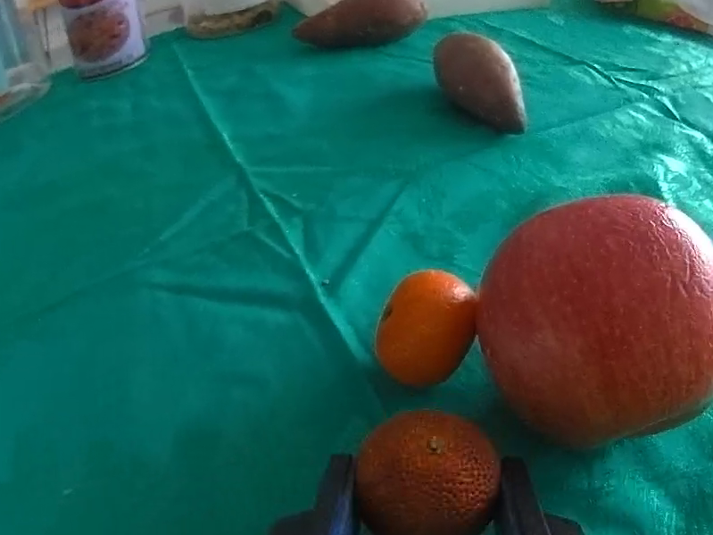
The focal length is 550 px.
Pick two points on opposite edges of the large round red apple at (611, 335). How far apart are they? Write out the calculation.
Physical span ~ 5.4 cm
Endpoints: (577, 200), (636, 435)
Apparent span = sqrt((636 - 577)**2 + (435 - 200)**2) = 242 px
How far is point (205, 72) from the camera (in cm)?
31.4
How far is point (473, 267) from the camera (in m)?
0.195
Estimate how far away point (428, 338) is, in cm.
13.9
